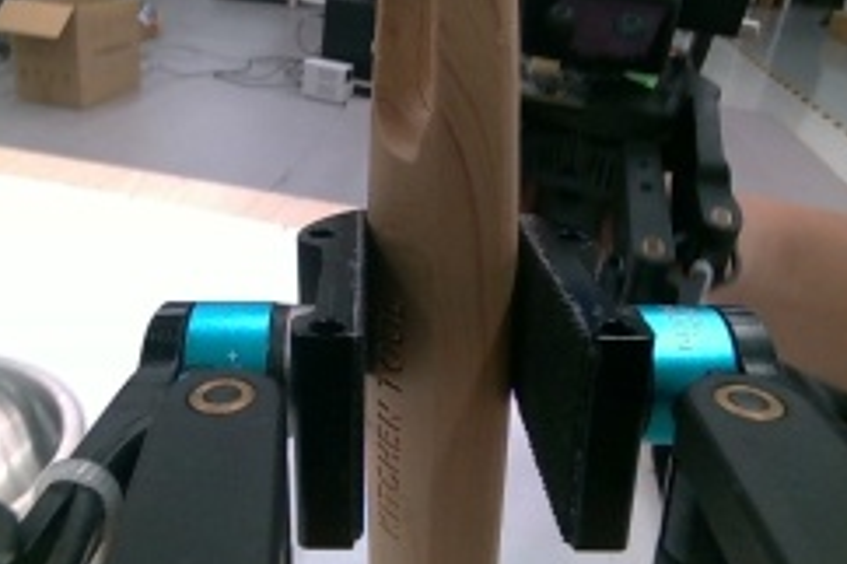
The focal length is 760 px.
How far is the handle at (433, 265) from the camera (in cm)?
9.0
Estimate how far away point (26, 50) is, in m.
2.749
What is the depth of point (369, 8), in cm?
313.6
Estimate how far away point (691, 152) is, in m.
0.210
